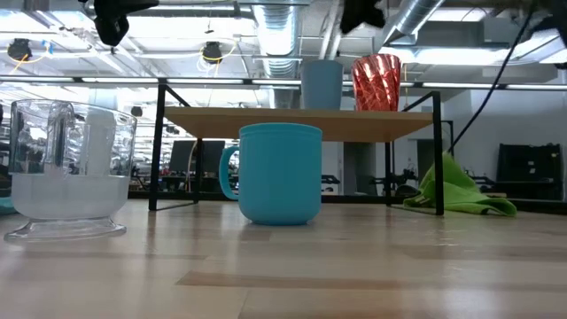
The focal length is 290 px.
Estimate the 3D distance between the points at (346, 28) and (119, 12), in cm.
39.5
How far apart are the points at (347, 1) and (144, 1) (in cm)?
35.1
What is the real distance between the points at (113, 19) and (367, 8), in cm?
44.6
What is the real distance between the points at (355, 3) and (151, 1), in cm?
35.1
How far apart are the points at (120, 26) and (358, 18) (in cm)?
43.3
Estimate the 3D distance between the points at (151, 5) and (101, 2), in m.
0.07
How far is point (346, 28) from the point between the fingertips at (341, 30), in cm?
1.3
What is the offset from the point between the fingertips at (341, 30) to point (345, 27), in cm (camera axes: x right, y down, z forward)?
1.0, -0.7, 0.4
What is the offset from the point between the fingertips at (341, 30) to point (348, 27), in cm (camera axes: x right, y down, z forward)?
1.4, -0.8, 0.2
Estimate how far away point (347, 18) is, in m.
0.54
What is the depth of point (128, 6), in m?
0.42
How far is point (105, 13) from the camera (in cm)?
43.6
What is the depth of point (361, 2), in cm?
52.6
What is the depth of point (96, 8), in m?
0.43
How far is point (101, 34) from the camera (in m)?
0.46
